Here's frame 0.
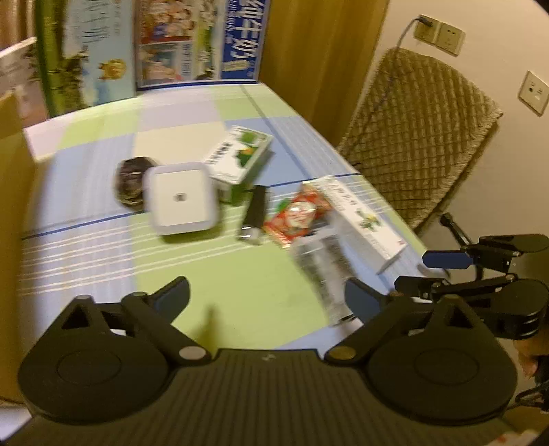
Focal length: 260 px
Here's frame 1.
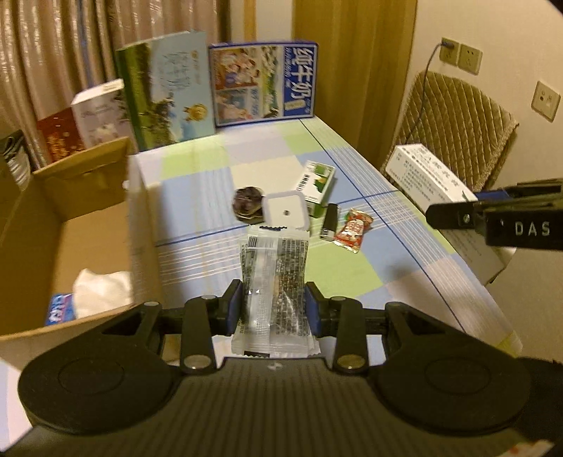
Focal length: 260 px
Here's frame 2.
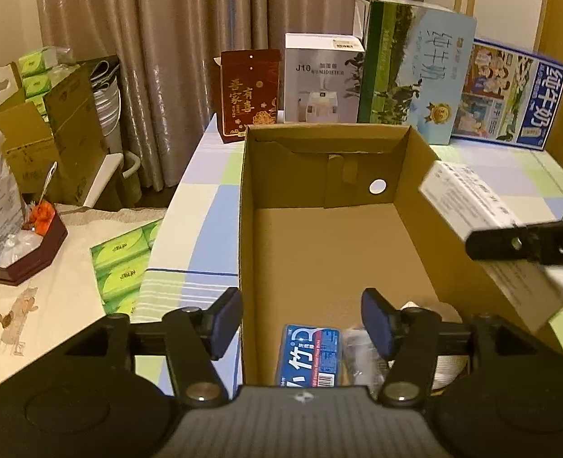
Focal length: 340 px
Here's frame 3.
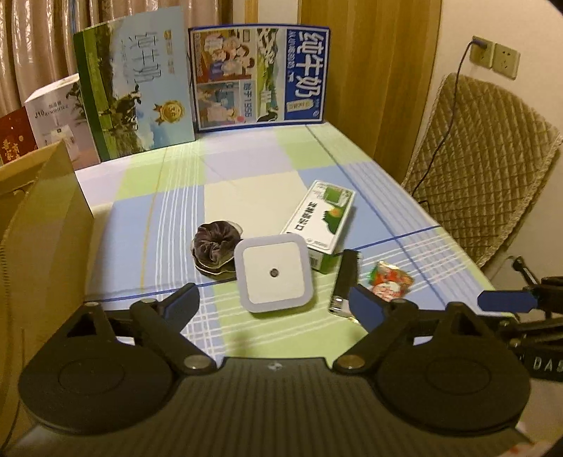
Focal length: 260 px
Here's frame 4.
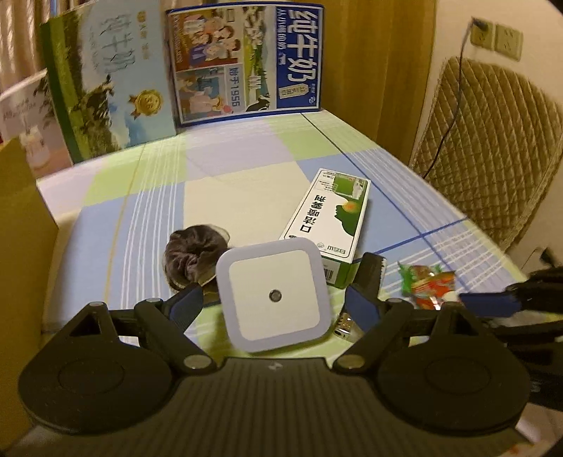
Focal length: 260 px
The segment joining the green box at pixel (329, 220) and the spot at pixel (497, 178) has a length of 59.5 centimetres.
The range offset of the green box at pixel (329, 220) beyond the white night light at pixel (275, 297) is 5.7 centimetres.
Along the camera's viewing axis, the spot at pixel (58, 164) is 34.0 centimetres out.
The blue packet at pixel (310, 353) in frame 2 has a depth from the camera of 27.8 centimetres.
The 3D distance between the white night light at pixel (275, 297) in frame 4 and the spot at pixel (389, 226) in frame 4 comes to 15.5 centimetres.
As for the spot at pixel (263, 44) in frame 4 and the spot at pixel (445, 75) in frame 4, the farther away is the spot at pixel (445, 75) in frame 4.
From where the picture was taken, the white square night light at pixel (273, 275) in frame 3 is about 22.1 centimetres away.
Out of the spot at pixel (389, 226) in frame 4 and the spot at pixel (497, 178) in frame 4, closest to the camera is the spot at pixel (389, 226) in frame 4.
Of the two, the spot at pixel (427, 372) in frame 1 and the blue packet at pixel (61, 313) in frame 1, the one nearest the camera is the spot at pixel (427, 372) in frame 1.
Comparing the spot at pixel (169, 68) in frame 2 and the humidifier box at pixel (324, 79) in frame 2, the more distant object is the spot at pixel (169, 68) in frame 2.
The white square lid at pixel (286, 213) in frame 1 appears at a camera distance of 38.4 centimetres.
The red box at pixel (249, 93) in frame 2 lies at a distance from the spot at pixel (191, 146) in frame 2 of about 117.8 centimetres.
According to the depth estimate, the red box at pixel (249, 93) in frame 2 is 55.5 centimetres from the camera.
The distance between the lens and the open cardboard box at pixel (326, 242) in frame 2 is 42.3 centimetres.
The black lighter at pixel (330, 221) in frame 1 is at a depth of 41.3 centimetres.
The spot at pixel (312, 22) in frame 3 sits 48.3 centimetres from the camera.
